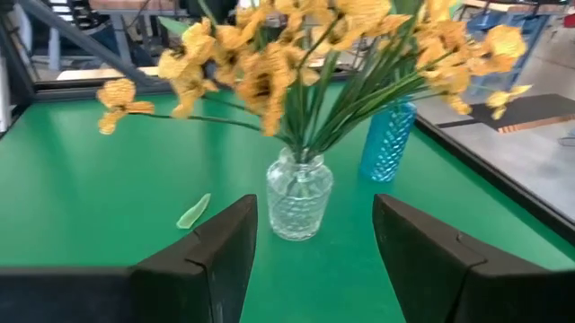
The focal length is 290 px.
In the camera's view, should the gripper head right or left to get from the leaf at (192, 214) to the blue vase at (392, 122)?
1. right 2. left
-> 1
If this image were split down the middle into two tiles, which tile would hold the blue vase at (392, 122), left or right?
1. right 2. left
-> 1
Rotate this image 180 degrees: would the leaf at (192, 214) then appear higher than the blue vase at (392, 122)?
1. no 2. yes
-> 2
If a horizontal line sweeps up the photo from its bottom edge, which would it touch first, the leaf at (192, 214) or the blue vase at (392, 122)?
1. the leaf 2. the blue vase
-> 1
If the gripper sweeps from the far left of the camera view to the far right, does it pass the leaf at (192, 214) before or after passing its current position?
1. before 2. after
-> 1
